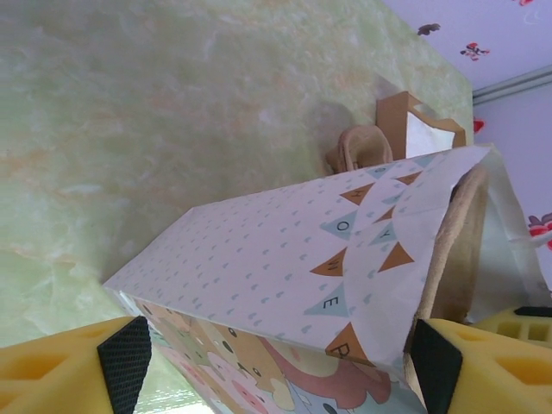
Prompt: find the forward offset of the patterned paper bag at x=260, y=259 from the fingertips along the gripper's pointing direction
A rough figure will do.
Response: 7 cm.

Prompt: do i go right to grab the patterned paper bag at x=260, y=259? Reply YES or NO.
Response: NO.

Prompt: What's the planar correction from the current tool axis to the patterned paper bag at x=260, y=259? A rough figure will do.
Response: Left 1 cm / down 4 cm.

